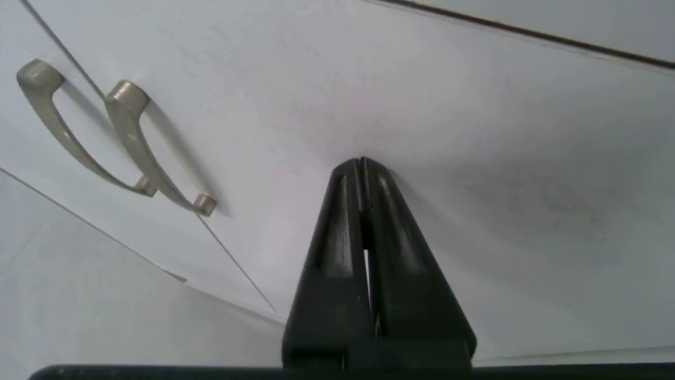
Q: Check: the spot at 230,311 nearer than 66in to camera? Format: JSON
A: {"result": true}
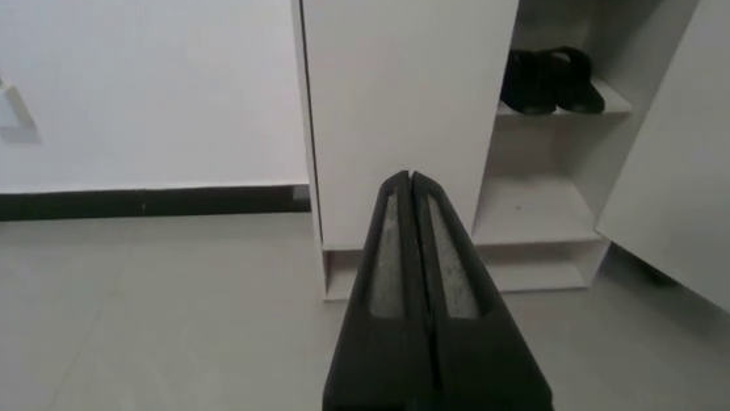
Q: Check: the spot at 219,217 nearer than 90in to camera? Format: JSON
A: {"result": true}
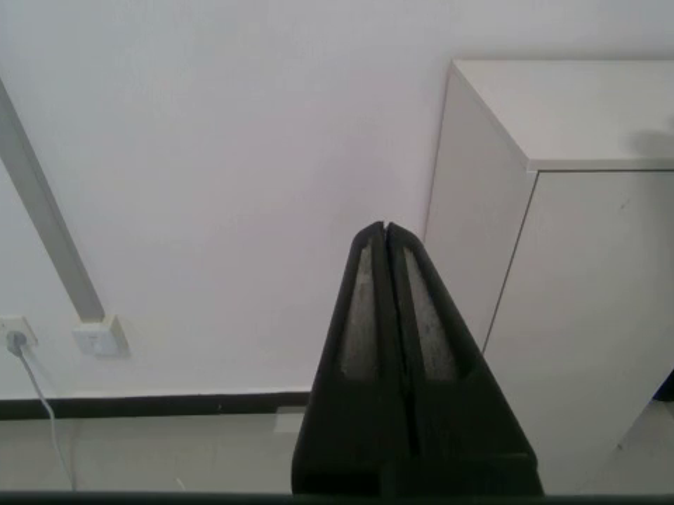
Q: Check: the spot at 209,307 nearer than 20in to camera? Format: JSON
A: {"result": false}
